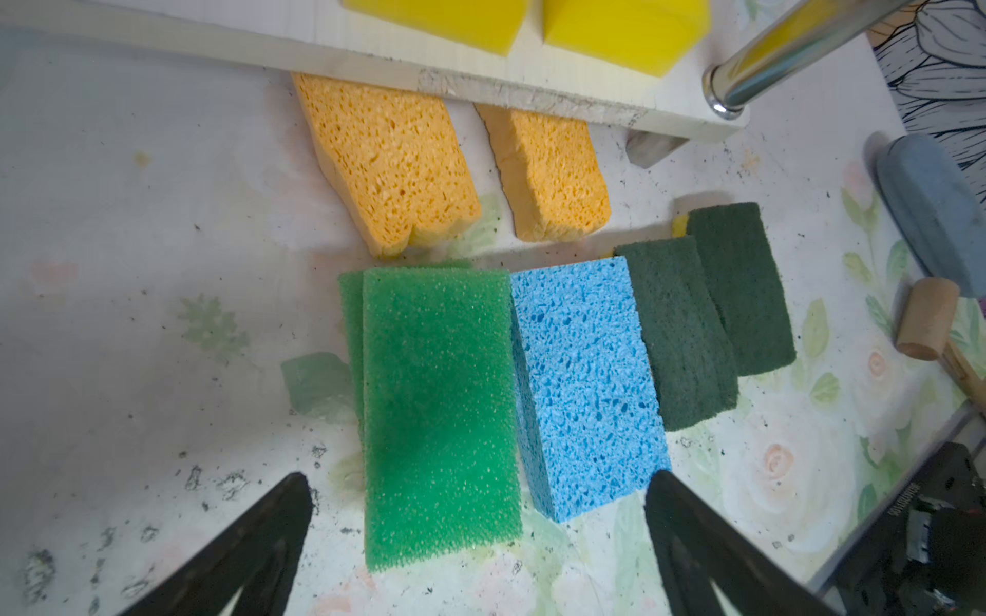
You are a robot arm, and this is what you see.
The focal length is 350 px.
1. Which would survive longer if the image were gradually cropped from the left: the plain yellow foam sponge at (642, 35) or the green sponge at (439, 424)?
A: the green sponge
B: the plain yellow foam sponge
B
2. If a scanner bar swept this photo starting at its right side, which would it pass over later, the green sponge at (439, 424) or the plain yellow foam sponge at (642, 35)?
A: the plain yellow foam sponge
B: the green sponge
B
